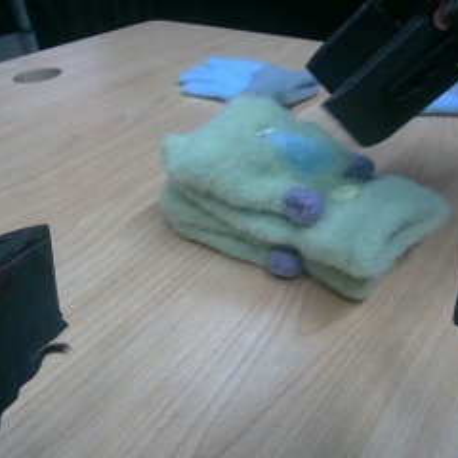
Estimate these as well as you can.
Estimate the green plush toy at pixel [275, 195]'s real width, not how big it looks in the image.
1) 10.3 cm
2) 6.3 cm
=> 2
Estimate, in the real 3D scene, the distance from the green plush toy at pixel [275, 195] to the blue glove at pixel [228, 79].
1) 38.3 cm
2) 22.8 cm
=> 2
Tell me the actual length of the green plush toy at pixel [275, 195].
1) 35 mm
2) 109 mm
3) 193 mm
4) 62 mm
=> 2
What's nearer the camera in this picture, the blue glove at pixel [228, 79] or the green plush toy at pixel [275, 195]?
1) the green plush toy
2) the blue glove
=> 1
